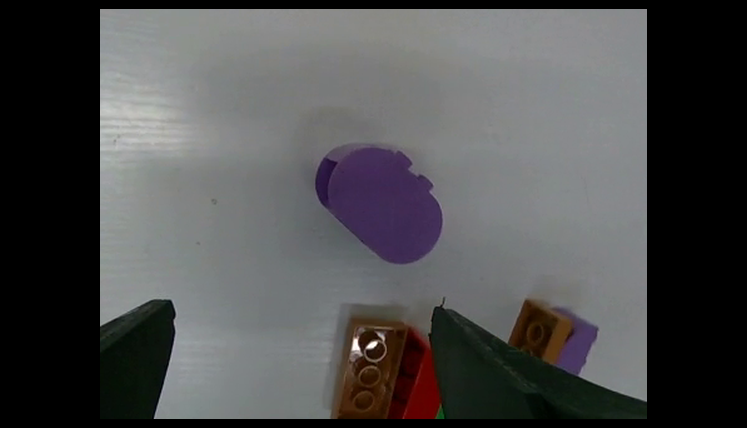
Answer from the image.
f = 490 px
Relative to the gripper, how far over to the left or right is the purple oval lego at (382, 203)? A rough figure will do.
Right: 35 mm
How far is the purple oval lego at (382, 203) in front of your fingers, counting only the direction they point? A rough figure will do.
83 mm
